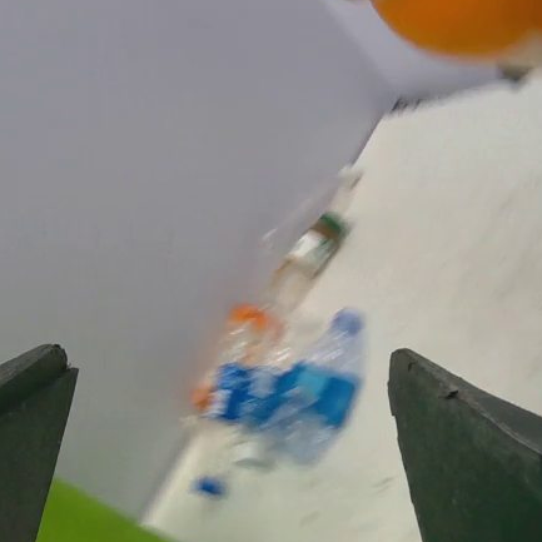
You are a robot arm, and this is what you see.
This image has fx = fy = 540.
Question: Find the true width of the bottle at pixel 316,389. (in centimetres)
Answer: Approx. 8.3 centimetres

